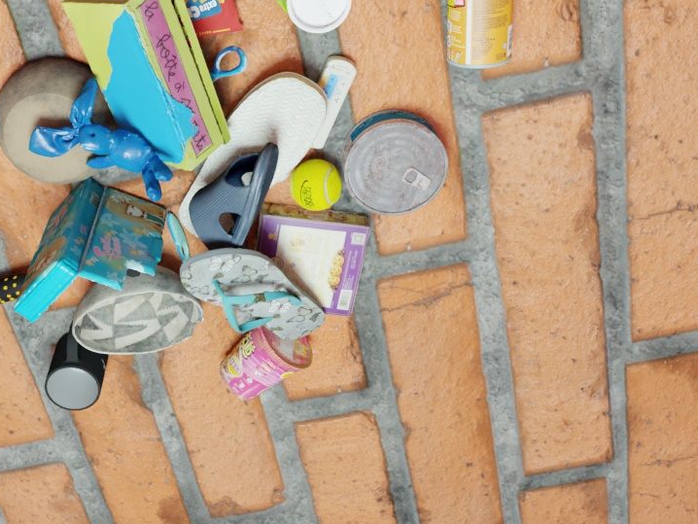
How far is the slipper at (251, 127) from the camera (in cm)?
113.5
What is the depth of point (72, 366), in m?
1.224
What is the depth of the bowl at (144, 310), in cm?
121.0
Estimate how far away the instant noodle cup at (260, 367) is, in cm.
126.0
